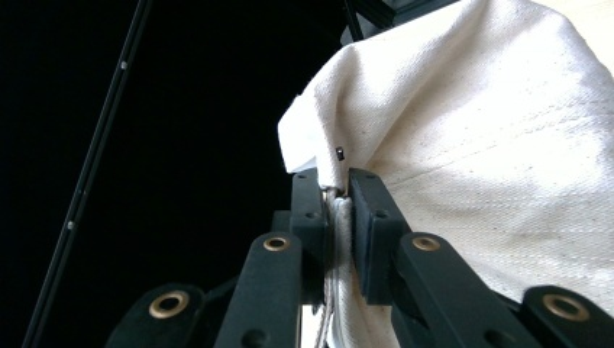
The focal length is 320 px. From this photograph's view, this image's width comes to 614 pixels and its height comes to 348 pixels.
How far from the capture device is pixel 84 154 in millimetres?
940

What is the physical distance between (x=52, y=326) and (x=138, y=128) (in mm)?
650

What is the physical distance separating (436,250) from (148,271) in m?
1.191

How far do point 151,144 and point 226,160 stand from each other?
0.259 meters

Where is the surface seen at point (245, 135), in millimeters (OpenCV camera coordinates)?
(-232, -145, 1201)

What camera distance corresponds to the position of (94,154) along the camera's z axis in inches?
37.42

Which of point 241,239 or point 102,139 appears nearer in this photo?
point 102,139

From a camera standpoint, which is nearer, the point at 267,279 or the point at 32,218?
the point at 267,279

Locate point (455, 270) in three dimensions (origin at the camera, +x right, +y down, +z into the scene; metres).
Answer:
(0.029, 0.019, 0.062)

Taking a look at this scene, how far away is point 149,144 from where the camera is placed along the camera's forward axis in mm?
1029

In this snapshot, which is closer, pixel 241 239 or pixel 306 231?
pixel 306 231

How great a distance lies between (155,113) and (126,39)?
0.759 ft

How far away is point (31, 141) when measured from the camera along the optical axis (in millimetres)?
873

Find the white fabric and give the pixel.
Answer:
[464, 137]

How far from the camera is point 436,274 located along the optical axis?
0.060 metres

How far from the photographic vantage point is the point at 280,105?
1268mm

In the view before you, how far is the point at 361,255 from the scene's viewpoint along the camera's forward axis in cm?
8.4

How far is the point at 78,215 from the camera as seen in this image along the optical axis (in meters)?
0.942
